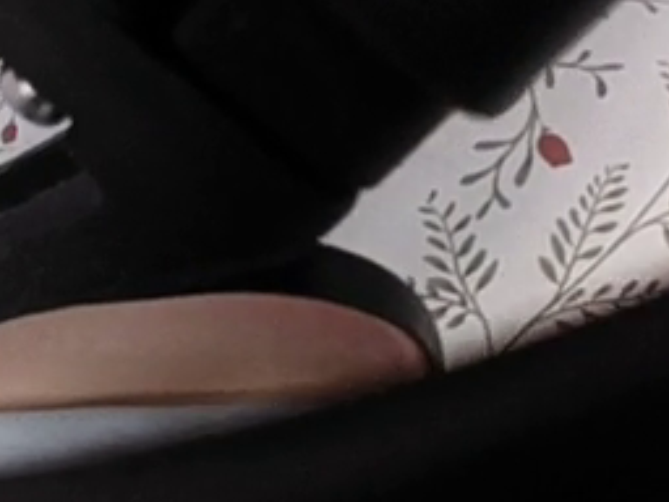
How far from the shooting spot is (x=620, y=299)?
0.583 ft

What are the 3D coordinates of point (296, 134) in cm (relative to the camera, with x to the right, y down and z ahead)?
(-0.3, -0.8, 6.1)

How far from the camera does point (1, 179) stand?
0.12 metres

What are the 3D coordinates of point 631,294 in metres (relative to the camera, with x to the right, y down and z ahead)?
(0.061, 0.009, 0.178)

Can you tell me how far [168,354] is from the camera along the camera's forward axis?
0.357ft

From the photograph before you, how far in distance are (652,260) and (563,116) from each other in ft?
0.15

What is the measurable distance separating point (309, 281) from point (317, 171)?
4.0 centimetres

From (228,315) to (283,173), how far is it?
0.139 feet

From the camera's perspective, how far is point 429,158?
21.0cm

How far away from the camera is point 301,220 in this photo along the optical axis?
0.216ft

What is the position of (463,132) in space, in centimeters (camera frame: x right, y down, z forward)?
(3.1, -2.9, 21.2)

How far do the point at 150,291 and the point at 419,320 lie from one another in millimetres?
42

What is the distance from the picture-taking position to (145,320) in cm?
10.5

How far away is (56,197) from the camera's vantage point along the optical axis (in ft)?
0.26

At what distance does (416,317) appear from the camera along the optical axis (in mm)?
109

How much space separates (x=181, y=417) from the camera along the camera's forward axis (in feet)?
0.38
